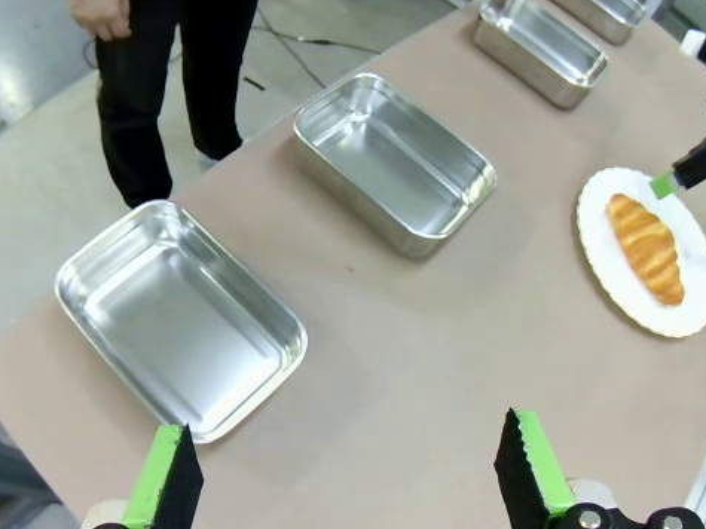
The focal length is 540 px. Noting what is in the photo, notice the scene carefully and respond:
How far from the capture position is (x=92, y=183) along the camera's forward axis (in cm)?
149.5

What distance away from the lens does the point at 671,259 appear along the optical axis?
0.55 metres

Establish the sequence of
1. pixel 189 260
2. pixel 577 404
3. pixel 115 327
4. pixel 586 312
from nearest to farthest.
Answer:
pixel 115 327 < pixel 189 260 < pixel 577 404 < pixel 586 312

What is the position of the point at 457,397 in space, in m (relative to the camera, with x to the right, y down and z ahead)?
(0.093, 0.116, 0.459)

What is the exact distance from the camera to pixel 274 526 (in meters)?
0.38

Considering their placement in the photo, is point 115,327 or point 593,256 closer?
point 115,327

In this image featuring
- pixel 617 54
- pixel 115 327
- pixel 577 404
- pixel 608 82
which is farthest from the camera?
pixel 617 54

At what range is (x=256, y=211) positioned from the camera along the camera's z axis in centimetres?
50.0

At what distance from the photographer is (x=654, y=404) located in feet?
1.63

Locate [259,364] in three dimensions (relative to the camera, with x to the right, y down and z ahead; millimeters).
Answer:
(-75, 80, 423)

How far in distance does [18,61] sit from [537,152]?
1.89m

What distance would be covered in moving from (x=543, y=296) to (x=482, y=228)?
94 mm

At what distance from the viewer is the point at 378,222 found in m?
0.49

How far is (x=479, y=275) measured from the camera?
0.52 meters

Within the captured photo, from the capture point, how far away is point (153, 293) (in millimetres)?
431

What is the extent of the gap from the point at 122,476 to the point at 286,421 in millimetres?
139

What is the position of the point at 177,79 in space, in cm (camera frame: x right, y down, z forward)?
(-59.4, -64.6, 172.1)

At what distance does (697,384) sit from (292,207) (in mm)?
494

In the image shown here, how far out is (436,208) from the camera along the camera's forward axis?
1.764 ft

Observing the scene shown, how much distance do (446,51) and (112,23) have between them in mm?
508

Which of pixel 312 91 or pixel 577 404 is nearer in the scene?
pixel 577 404

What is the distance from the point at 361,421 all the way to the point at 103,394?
0.697 feet

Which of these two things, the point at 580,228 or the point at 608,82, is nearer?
the point at 580,228
